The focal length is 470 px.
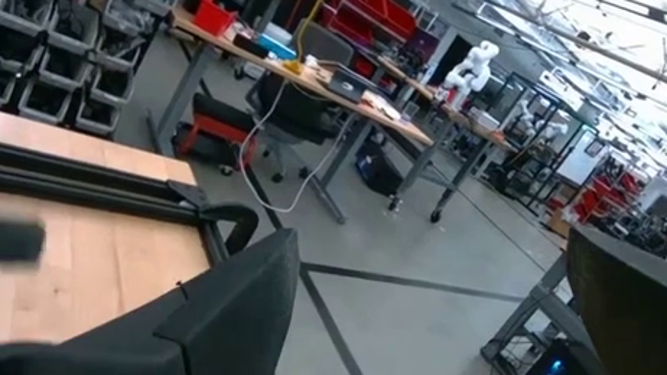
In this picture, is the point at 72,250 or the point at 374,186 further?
the point at 374,186

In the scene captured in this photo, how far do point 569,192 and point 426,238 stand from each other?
7.503 ft

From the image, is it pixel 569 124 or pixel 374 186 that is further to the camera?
pixel 569 124

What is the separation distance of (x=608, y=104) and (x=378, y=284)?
12.414 ft

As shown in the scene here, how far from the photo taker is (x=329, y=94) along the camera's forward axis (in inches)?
98.04

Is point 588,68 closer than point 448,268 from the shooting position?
No

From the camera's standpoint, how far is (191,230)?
666mm

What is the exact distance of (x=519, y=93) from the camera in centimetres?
505.1

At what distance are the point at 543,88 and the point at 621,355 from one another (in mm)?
5555

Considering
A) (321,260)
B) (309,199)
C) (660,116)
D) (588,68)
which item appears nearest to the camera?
(321,260)

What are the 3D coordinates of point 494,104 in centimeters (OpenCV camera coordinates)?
(185.6, -95.6, 517.6)

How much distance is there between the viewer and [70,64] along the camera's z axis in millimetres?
1943

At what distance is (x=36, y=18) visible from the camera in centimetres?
178.4

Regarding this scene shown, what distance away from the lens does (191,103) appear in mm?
2656

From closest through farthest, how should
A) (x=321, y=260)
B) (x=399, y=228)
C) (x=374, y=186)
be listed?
(x=321, y=260) → (x=399, y=228) → (x=374, y=186)

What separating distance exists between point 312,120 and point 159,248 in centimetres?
244.4

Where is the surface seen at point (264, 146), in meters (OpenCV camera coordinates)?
(-0.446, -0.276, 3.162)

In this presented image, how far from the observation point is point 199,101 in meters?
2.579

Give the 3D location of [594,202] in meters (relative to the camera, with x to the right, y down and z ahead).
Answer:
(2.778, 0.166, 4.703)

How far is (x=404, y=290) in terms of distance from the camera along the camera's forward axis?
270.5cm

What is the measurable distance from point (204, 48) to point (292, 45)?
0.512 m

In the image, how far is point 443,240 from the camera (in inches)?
149.09

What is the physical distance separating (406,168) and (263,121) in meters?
1.723
